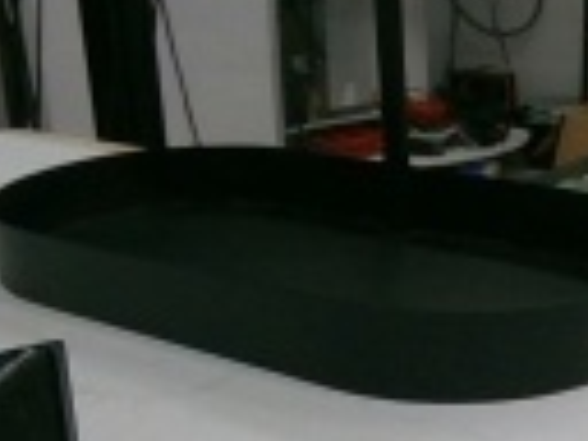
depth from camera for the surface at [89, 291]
Its depth is about 37.8 centimeters.
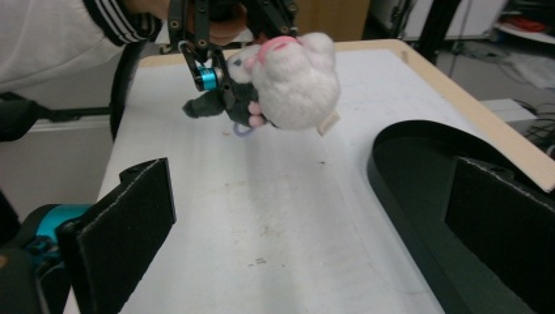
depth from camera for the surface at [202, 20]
Its depth is about 20.0 centimeters.
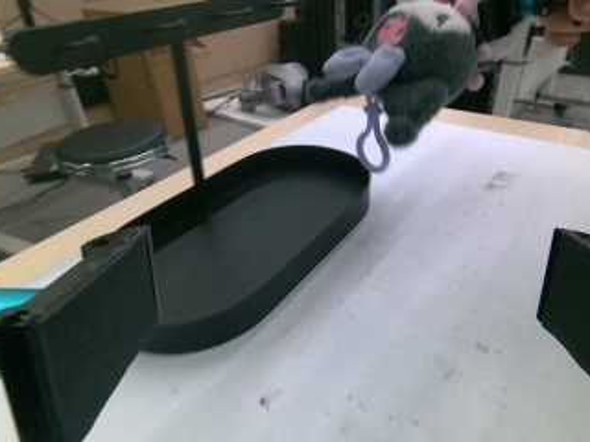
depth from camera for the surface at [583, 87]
Its depth is about 240.0 centimeters.
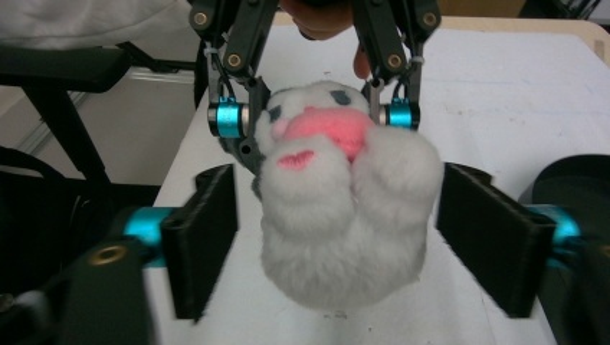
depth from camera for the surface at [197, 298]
Its depth is about 7.1 centimeters.
